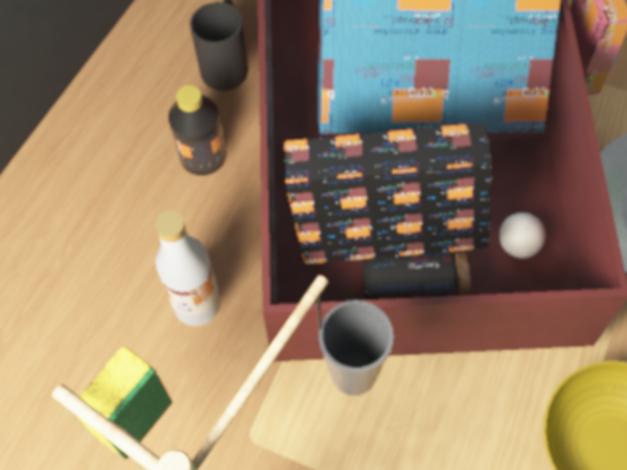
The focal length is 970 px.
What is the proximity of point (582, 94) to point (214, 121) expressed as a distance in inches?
18.14

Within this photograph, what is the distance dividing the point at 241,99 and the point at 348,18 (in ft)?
0.825

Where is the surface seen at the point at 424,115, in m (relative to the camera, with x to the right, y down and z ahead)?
(0.144, -0.155, 1.248)

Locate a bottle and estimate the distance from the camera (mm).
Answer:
(197, 133), 1225 mm

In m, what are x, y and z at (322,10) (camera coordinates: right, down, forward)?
(0.011, -0.281, 1.196)

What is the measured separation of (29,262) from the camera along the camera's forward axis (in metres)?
1.271

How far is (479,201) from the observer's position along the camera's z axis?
43.31 inches

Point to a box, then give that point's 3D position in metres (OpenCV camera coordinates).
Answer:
(598, 23), at (0.369, -0.273, 1.228)

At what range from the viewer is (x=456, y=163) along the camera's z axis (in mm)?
1049

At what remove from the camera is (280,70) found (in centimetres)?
138.9

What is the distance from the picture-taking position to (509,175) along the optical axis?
51.44 inches

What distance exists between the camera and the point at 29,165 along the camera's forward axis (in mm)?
1334

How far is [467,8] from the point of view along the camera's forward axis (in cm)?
118.5

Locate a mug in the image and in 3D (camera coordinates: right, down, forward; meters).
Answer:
[223, 57], at (-0.122, -0.242, 1.307)

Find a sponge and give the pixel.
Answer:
[128, 396]

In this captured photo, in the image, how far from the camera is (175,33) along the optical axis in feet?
4.679
